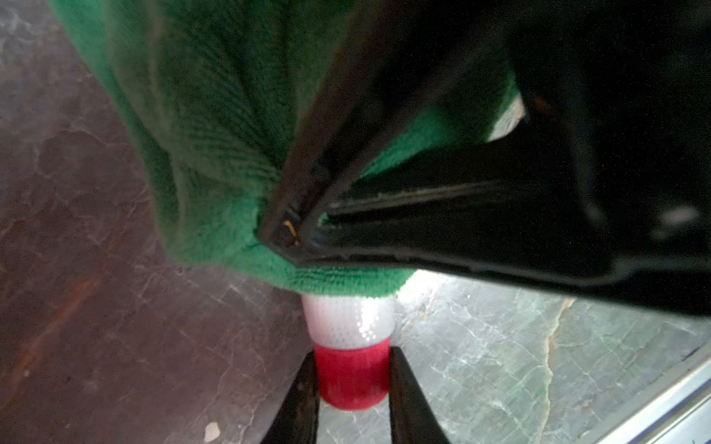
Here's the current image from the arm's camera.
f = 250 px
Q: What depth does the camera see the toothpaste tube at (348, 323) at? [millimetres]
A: Roughly 77 millimetres from the viewpoint.
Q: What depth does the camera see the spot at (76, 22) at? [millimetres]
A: Roughly 85 millimetres from the viewpoint.
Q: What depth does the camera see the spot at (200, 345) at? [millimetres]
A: Roughly 104 millimetres from the viewpoint.
